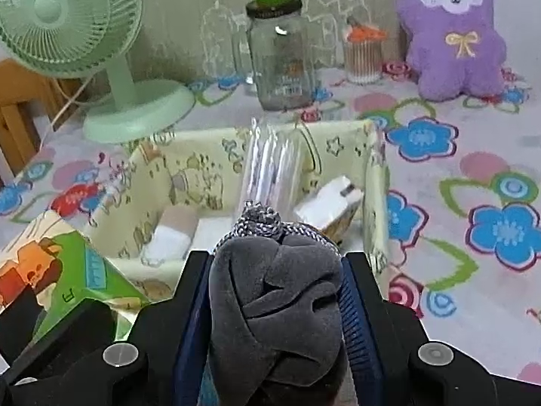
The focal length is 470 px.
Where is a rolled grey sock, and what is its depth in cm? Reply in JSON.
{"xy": [276, 327], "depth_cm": 9.1}
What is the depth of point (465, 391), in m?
0.064
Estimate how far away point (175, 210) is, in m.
0.386
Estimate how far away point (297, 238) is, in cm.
10.7
